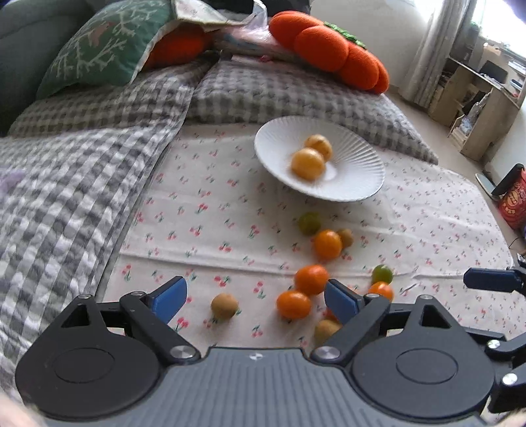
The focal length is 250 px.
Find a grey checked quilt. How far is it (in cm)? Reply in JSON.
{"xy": [64, 217], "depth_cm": 21.4}
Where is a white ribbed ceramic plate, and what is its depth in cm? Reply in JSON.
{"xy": [355, 172], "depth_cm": 36.5}
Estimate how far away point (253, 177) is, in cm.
36.2
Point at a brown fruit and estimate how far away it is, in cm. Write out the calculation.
Position in the image: (307, 163)
Endpoints: (296, 152), (320, 176)
Size in the image = √((320 - 296)² + (176 - 152)²) = 34 px
Actual size ≈ 4.9 cm
Distance from the camera = focal length · actual size / size in the image = 250 · 4.9 / 34 = 36.0 cm
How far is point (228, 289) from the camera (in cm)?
25.3
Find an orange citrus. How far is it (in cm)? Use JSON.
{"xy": [293, 304], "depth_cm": 22.6}
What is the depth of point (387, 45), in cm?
156.9
